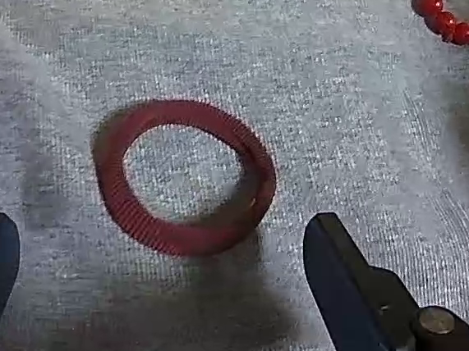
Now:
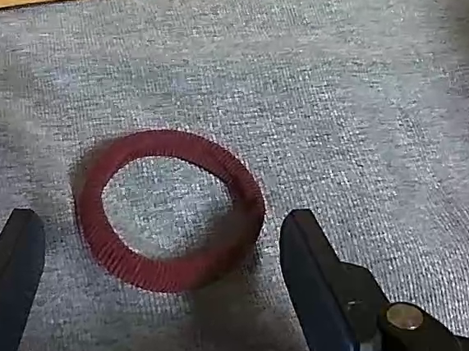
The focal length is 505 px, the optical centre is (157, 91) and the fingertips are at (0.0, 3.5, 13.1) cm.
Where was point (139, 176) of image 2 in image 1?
[158, 139]
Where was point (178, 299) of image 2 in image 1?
[190, 263]
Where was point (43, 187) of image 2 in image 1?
[66, 144]
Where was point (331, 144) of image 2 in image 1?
[340, 126]
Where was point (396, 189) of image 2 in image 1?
[398, 175]
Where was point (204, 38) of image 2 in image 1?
[228, 11]
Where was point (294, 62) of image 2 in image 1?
[312, 44]
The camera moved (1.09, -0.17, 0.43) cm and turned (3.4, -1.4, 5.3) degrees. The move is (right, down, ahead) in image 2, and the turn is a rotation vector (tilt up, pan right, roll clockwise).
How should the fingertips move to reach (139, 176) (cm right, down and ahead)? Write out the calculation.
In image 1: (158, 139)
Lens distortion: small
With the camera's turn undone = (158, 139) rotated by (-3.4, 1.4, -5.3) degrees = (176, 169)
Shift in x = 176 − 139 = 37 px
Pixels from centre = 176 − 157 = 19 px
Depth = (focal length × move right − pixels from centre × move ahead) / shift = (505 × 1.09 − 19 × 0.43) / 37 = (550.45 − 8.17) / 37 = 542.28 / 37 = 14.7 cm
Right of the camera = (x − centre x) × depth / focal length = (139 − 157) × 14.7 / 505 = -0.5 cm
Down from the camera = (y − centre y) × depth / focal length = (176 − 91) × 14.7 / 505 = 2.5 cm
Offset = (right, down, depth) − fingertips = (-0.5, 2.5, 14.7) − (0.0, 3.5, 13.1) = (-0.5, -1.0, 1.6) cm
Between the fingers? no
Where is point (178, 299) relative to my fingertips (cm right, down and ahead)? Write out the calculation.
In image 1: (190, 263)
Lens distortion: large, but it mostly cancels out here
With the camera's turn undone = (190, 263) rotated by (-3.4, 1.4, -5.3) degrees = (221, 293)
Shift in x = 221 − 178 = 43 px
Pixels from centre = 221 − 157 = 64 px
Depth = (focal length × move right − pixels from centre × move ahead) / shift = (505 × 1.09 − 64 × 0.43) / 43 = (550.45 − 27.52) / 43 = 522.93 / 43 = 12.2 cm
Right of the camera ≈ 0.5 cm
Down from the camera ≈ 5.3 cm
Offset = (right, down, depth) − fingertips = (0.5, 5.3, 12.2) − (0.0, 3.5, 13.1) = (0.5, 1.8, -0.9) cm
Between the fingers? maybe
